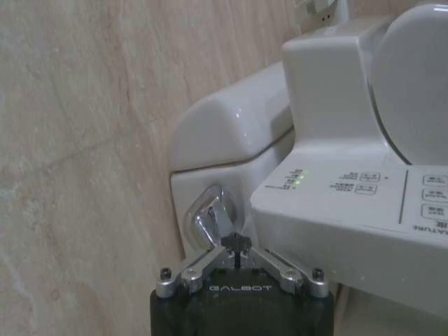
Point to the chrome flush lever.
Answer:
(210,219)

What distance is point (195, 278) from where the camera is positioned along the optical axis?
0.124 metres

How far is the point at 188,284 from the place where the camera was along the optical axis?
0.122 meters

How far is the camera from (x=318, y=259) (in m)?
0.154
